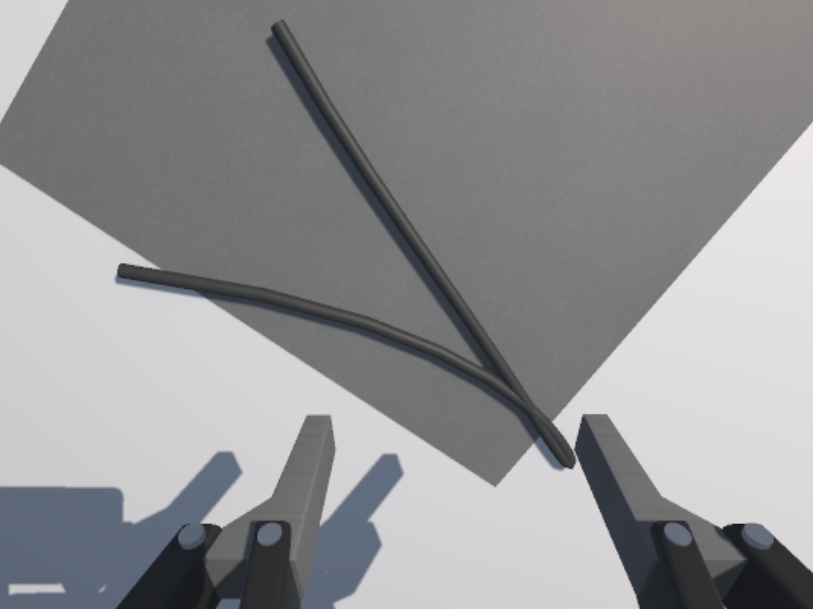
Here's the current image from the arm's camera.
**Question:** Horizontal alignment with the point at (242,509) requires moving which way, left or right?
**Answer:** Left, no doubt.

**Question:** In the approach direction, what's the distance between the fingertips and the point at (242,509)?
**Answer:** 3.8 cm more.

**Question:** how much distance between gripper fingers and the point at (419,422)
**Answer:** About 7.4 cm from the point at (419,422).

**Question:** Which way, up or down in its own camera frame, should the end effector shift to point directly at the point at (242,509)?
**Answer:** Move down in the image.

